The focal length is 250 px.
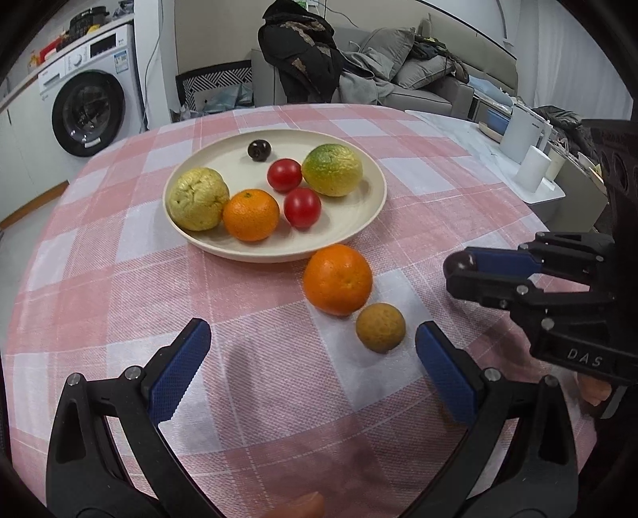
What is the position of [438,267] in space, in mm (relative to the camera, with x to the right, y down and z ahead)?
(116, 16, 205)

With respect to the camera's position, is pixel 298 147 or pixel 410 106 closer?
pixel 298 147

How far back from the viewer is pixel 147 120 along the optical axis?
94.8 centimetres

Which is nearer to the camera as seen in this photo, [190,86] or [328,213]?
[328,213]

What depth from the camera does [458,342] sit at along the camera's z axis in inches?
6.15

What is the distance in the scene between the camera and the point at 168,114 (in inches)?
40.04

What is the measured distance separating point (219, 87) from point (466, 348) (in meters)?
2.20

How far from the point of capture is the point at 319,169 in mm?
218

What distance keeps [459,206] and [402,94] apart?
4.782 feet

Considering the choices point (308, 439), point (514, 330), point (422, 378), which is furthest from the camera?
point (514, 330)

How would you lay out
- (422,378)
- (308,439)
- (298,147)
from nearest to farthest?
1. (308,439)
2. (422,378)
3. (298,147)

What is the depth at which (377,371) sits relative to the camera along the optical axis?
144mm

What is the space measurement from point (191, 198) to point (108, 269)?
4.72 inches

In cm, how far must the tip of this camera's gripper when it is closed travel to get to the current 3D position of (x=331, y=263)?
3.6

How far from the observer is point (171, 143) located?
351mm

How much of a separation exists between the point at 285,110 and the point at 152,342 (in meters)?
0.48

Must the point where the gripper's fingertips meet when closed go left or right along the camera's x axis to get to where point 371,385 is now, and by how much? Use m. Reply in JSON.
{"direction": "right", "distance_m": 0.038}

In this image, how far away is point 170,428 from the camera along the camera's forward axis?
0.342 feet

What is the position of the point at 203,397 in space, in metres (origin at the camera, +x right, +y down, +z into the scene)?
(-0.069, 0.094, 0.124)

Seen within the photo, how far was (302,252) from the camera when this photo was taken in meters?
0.17

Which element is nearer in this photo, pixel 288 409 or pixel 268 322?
pixel 288 409

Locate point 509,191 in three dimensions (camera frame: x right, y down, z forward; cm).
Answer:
(35.6, -10.6, 32.9)

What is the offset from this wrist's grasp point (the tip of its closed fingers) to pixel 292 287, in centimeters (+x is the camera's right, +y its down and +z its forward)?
(-1.5, -0.6, 5.4)

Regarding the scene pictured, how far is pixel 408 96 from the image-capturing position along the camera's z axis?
1.30 meters

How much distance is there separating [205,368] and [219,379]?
0.040ft

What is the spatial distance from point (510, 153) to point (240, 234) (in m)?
1.17

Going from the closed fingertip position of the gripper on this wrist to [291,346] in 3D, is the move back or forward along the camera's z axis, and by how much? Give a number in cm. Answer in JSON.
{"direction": "forward", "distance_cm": 2.3}
